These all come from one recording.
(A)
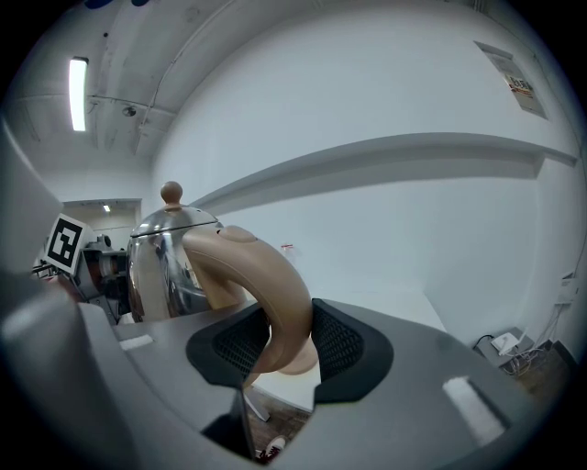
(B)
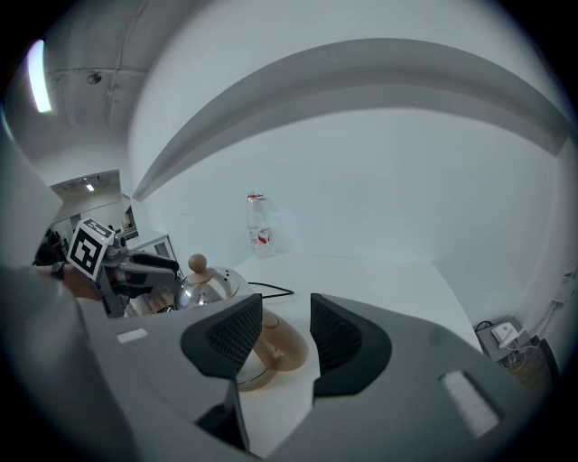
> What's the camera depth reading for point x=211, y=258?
100.8 cm.
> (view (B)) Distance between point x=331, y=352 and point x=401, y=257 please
53.4 cm.
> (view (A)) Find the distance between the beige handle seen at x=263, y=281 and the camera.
8.4 cm.
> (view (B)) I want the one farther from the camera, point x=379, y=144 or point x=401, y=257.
Point x=401, y=257.
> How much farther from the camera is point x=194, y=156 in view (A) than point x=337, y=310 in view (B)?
88.4 cm.
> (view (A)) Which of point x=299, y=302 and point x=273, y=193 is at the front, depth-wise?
Point x=299, y=302.
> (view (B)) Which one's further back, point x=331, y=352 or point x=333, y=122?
Point x=333, y=122.
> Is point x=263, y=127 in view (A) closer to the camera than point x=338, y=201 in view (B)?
No.
